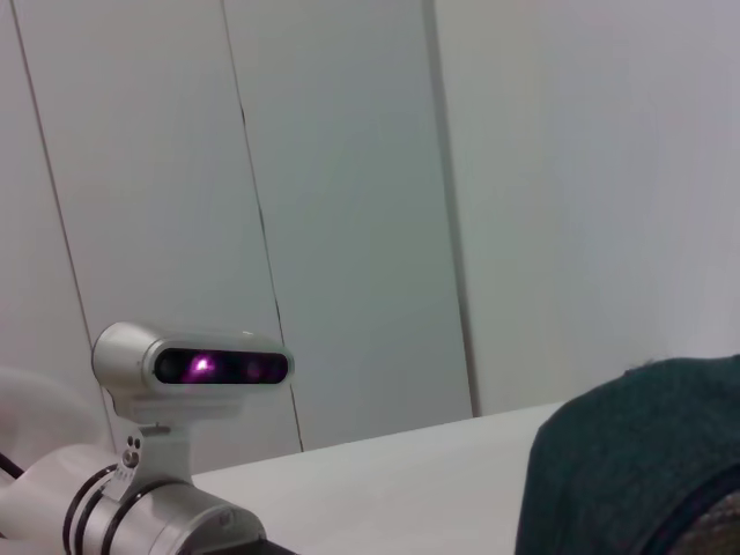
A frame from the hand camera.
i need the depth for the surface at <604, 93>
[inches]
Close to 27.6 inches.
Which of the two, the surface at <424, 353> or the surface at <482, 208>, is further from the camera?
I'd go with the surface at <424, 353>.
Looking at this photo, is the surface at <705, 340> or the surface at <333, 22> farther from where the picture was taken?
It would be the surface at <333, 22>.
Range to the surface at <327, 36> in inches?
The depth is 46.4 inches.
